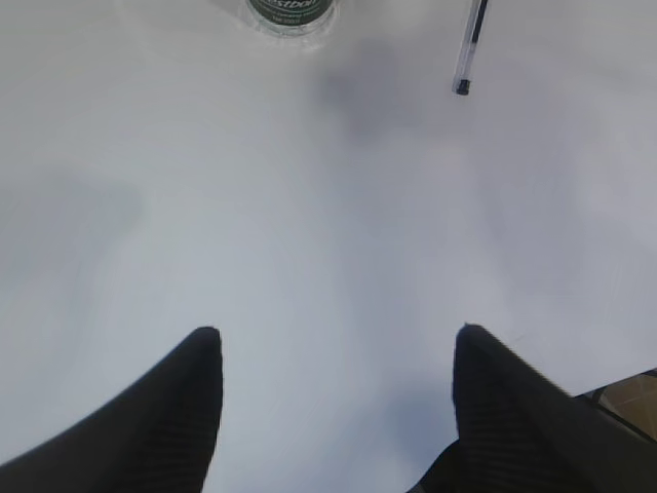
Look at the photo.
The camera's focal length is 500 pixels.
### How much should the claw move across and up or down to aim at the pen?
9.0 centimeters right and 4.2 centimeters up

